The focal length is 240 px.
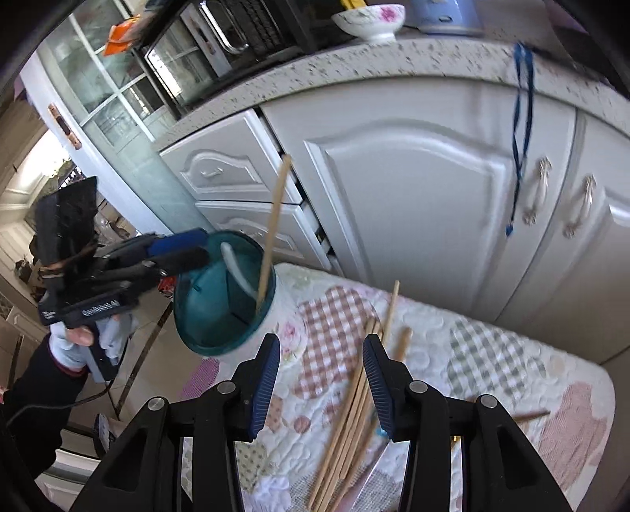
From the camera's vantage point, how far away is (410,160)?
11.13 inches

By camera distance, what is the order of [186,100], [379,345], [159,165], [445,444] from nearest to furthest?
1. [445,444]
2. [379,345]
3. [186,100]
4. [159,165]

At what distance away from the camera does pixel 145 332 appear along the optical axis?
1270 mm

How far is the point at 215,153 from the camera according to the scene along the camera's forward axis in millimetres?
440

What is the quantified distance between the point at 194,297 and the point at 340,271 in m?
0.485

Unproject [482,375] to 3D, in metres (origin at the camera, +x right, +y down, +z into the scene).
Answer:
(0.172, 0.101, 0.197)

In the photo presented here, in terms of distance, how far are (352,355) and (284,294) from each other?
10.8 cm

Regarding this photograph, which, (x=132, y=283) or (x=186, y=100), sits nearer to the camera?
(x=132, y=283)

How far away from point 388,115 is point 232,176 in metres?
0.377

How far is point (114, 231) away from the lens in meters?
1.245

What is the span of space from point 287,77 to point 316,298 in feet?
0.983

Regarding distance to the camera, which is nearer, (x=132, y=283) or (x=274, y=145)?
(x=132, y=283)

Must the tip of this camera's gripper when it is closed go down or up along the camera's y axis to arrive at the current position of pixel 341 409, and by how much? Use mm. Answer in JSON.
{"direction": "down", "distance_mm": 104}

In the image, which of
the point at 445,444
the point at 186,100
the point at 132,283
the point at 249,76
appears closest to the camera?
the point at 445,444

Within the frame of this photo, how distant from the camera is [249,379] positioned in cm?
8.3

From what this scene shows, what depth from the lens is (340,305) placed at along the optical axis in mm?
304

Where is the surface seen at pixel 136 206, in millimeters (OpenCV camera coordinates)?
(-556, -225, 566)

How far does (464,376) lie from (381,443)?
0.361 feet

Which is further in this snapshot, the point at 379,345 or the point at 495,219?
the point at 495,219

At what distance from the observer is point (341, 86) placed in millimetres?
226

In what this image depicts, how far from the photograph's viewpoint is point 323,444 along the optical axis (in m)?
0.218

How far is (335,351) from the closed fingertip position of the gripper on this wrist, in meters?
0.156

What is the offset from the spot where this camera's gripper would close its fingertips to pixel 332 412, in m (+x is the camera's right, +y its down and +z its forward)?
(0.015, 0.109, 0.107)

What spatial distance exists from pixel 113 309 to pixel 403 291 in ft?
1.984

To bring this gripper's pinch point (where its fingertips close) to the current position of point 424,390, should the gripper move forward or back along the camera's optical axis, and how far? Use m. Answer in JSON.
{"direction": "back", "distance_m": 0.056}

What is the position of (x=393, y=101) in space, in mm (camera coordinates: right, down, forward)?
(88, -208, 217)

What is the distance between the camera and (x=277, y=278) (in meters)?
0.217
